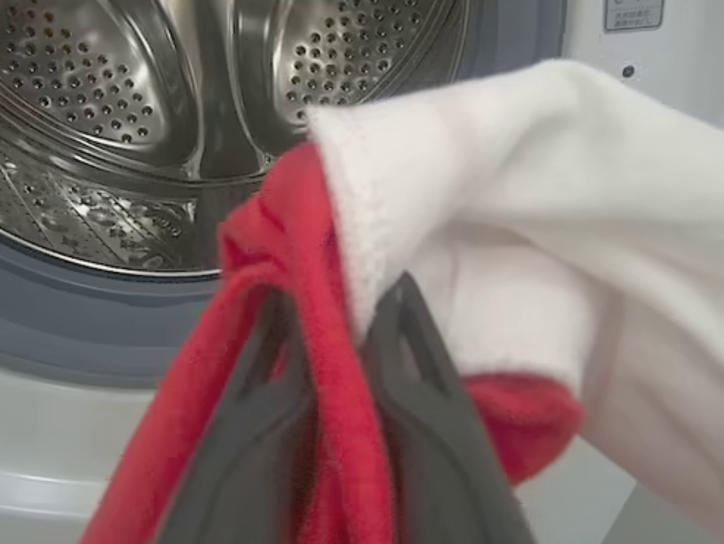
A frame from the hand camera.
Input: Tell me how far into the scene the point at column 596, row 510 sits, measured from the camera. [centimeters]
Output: 48.2 cm.
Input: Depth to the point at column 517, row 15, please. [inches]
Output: 11.4 in.
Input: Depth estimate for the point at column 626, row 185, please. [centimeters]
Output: 11.0 cm.
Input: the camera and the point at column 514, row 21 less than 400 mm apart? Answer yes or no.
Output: Yes.
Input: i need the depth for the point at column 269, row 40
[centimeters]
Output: 63.8 cm.
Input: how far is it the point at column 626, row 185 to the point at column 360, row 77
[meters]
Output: 0.555 m.
